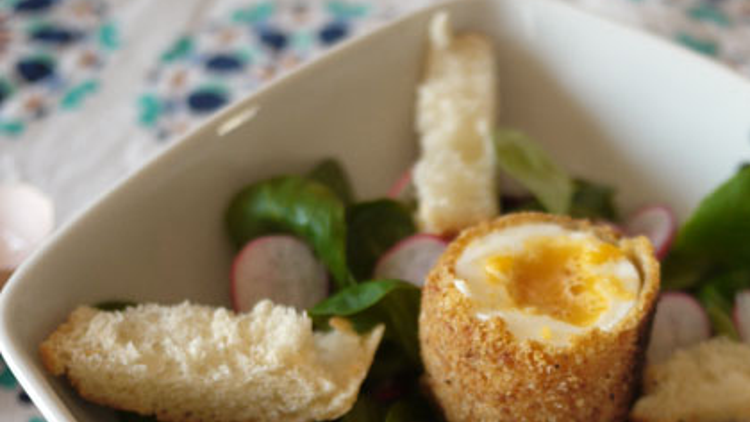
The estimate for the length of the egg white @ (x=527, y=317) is 1.5 inches.
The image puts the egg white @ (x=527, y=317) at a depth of 14.4 inches.
